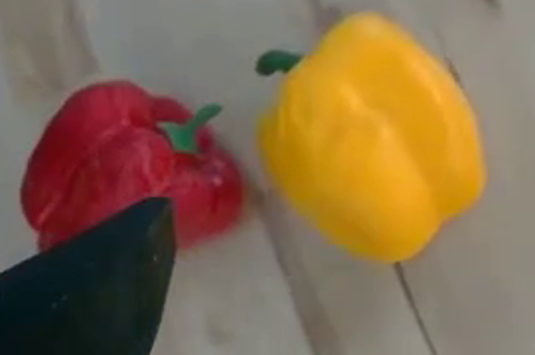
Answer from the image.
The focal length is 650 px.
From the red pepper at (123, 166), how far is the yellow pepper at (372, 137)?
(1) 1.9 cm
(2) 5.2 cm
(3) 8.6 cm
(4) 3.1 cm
3
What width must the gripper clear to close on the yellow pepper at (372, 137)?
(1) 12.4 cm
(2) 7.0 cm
2
